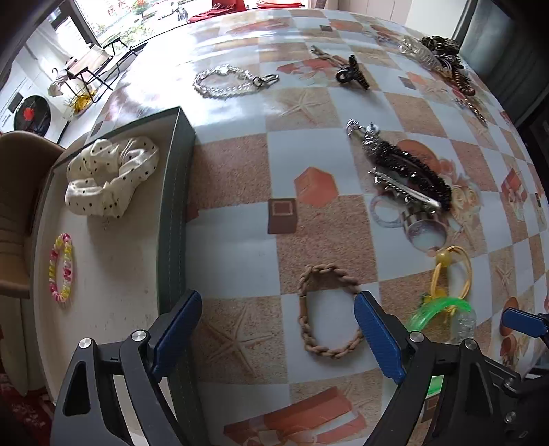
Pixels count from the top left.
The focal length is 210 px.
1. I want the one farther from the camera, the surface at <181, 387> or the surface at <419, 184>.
the surface at <419, 184>
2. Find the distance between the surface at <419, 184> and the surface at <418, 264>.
about 6.3cm
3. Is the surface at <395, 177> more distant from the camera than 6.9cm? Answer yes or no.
yes
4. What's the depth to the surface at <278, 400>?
about 11.1cm
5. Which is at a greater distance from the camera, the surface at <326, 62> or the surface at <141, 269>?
the surface at <326, 62>
